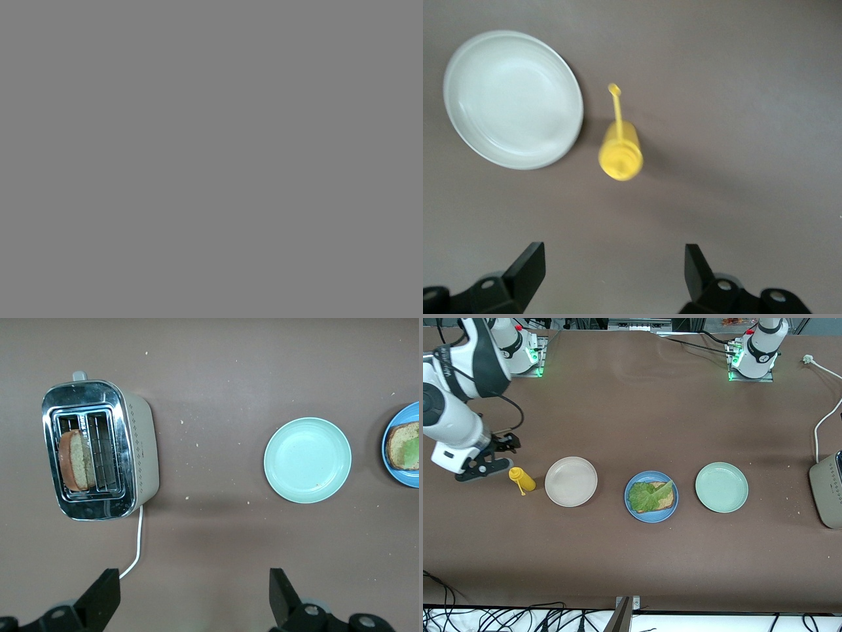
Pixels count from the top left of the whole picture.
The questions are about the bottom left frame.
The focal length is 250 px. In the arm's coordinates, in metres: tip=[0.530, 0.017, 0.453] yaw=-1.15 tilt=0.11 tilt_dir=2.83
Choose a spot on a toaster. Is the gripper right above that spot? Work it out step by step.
Toaster: pixel (140, 449)
Spot straight below the gripper: (222, 470)
Gap right in the image: about -0.149 m
Gap up in the image: about 0.063 m
Image right, in the arm's axes = (cos(yaw), sin(yaw)) = (cos(-1.15), sin(-1.15)) = (0.408, -0.913)
Image up, in the arm's axes = (-sin(yaw), cos(yaw)) = (0.913, 0.408)
Move = gap right * image right + gap up * image up = -0.149 * (0.408, -0.913) + 0.063 * (0.913, 0.408) = (-0.003, 0.162) m
Goal = tip + move = (0.530, 0.017) + (-0.003, 0.162) = (0.527, 0.179) m
Distance to move = sqrt((-0.003)^2 + 0.162^2) = 0.162 m
Lined up (within 0.02 m)? 0.162 >= 0.02, so no
